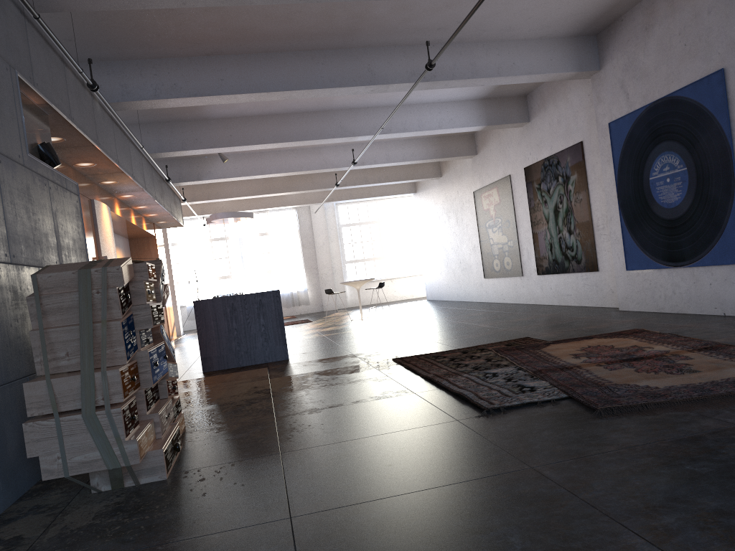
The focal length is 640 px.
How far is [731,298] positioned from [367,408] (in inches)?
187

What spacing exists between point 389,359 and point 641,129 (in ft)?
14.8

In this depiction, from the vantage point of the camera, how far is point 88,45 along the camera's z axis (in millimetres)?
7157

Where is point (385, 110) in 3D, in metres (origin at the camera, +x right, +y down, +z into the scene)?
(-0.16, -3.20, 11.35)

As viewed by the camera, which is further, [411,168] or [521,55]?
[411,168]

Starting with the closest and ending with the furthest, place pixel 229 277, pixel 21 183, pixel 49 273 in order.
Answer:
pixel 49 273 → pixel 21 183 → pixel 229 277

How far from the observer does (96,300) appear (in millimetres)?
3521

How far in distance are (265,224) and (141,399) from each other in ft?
61.9

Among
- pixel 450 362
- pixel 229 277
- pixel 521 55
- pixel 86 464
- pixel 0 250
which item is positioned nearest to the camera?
pixel 86 464

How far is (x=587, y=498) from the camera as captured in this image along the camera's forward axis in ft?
8.09

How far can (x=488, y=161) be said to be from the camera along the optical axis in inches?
558

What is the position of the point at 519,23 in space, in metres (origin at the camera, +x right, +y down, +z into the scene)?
(1.61, -3.44, 8.20)

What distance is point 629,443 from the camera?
3083 mm

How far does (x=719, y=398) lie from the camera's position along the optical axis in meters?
3.67

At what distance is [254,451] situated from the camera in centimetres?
388

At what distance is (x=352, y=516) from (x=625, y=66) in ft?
25.5

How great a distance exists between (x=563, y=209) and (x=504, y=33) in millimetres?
3623

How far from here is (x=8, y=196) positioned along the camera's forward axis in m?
3.99

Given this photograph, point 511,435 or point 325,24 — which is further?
point 325,24

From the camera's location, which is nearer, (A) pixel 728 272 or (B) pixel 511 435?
(B) pixel 511 435

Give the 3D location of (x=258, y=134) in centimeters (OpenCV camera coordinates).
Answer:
(-234, -265, 1088)

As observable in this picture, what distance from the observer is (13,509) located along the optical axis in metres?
3.32

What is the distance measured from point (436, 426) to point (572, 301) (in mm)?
7916
